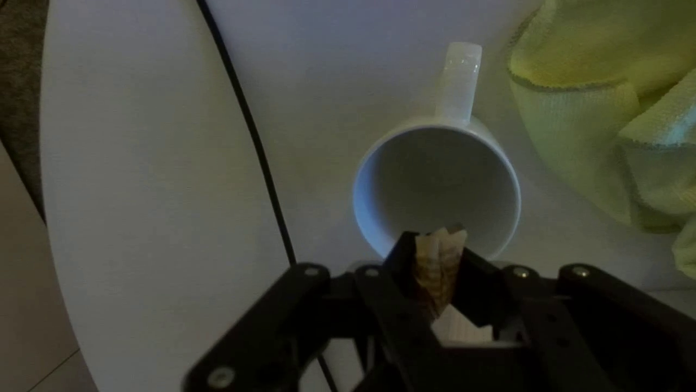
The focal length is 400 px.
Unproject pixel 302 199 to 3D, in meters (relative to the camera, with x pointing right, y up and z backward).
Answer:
(-0.041, -0.001, -0.345)

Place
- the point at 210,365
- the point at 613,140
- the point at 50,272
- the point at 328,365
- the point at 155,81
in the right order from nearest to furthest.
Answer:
the point at 210,365
the point at 613,140
the point at 155,81
the point at 328,365
the point at 50,272

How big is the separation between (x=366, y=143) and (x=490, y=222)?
12.7 centimetres

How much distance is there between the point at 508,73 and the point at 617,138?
7.6 cm

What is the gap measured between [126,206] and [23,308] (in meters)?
1.318

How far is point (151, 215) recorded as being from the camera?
40.4cm

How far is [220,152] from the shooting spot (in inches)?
13.80

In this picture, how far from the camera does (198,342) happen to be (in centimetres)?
46.1

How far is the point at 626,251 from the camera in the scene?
0.926ft

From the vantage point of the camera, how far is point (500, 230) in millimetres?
198

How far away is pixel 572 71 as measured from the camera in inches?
9.73

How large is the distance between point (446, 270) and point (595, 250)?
0.205 m

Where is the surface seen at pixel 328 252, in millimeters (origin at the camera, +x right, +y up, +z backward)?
(-19, -48, -358)

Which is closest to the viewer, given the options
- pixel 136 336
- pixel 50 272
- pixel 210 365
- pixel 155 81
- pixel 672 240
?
pixel 210 365

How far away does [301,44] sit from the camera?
0.293m

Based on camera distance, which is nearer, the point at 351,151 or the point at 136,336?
the point at 351,151

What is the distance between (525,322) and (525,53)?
21.1cm

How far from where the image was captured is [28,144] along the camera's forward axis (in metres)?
1.388

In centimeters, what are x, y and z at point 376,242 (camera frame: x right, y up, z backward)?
(1.4, -2.4, -21.3)

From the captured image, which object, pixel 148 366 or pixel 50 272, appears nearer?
pixel 148 366

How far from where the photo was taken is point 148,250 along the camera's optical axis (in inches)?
16.73

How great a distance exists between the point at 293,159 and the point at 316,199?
0.039 metres

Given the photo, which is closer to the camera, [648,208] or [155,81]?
[648,208]
